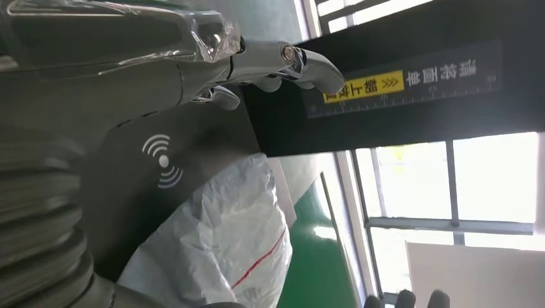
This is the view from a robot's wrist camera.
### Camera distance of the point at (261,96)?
Approx. 35.2 cm

